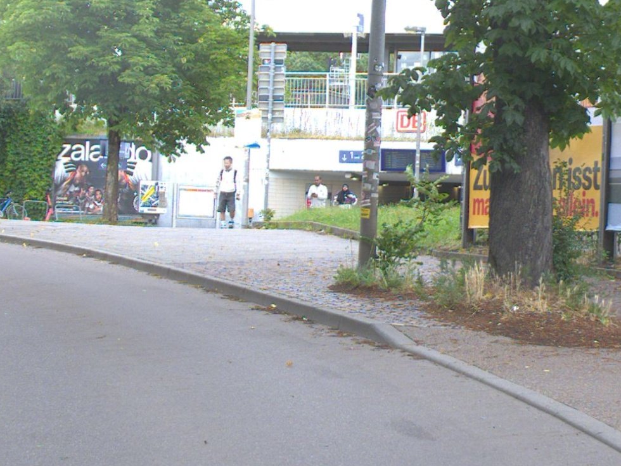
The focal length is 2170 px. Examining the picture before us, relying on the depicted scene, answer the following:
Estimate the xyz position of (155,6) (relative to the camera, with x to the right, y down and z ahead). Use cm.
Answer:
(-382, -556, 5372)

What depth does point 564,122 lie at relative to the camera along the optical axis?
64.3ft

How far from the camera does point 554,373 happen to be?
1559cm

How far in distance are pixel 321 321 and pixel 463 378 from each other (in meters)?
5.22

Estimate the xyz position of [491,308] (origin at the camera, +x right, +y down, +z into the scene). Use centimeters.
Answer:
(158, 66, 1901)

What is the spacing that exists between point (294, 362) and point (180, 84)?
125 ft

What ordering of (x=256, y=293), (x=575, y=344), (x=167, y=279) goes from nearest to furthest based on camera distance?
(x=575, y=344), (x=256, y=293), (x=167, y=279)

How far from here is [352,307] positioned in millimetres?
20757

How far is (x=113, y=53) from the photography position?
5364cm

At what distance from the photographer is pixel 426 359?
16913 mm

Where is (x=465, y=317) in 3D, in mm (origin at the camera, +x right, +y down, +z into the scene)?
(1371, 747, 19224)

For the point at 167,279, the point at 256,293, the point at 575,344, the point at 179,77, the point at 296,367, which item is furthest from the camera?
the point at 179,77

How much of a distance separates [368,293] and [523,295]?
10.9ft

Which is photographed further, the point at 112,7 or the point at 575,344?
the point at 112,7

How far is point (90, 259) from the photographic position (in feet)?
102

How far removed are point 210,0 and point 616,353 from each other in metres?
39.7

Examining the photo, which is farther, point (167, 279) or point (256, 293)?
point (167, 279)

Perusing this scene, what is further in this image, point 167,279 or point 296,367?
point 167,279

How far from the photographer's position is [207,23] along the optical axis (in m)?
55.4

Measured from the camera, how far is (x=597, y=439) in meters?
12.2

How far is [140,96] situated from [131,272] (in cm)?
2708

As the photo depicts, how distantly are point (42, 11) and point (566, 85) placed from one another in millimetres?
34759

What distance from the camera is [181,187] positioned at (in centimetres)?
6965
